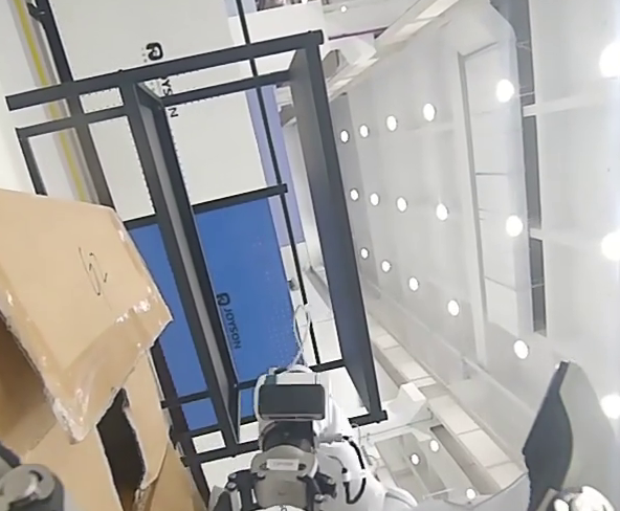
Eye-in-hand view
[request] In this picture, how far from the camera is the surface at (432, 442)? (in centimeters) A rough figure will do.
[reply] ~650 cm.
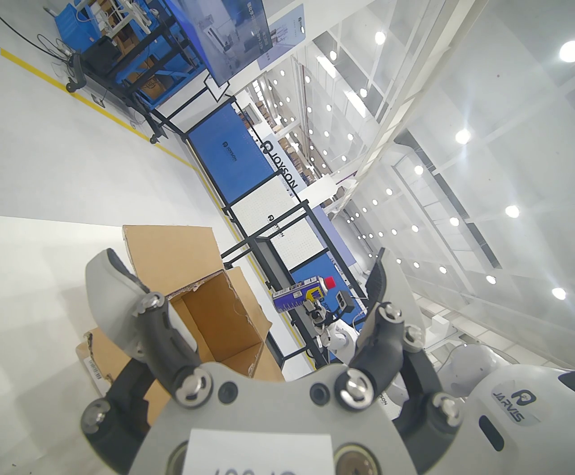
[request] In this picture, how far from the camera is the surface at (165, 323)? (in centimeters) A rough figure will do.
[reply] ~8 cm.
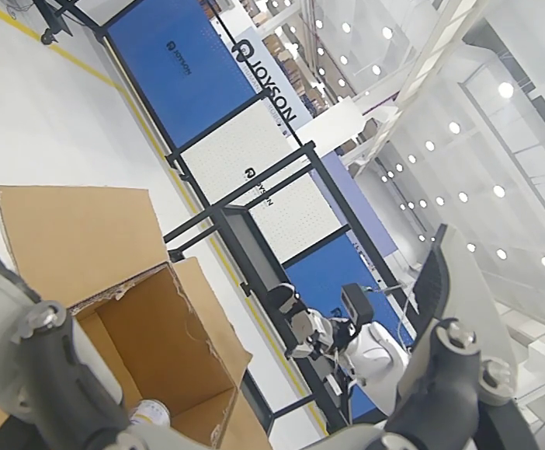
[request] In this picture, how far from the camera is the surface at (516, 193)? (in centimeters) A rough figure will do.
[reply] ~572 cm.
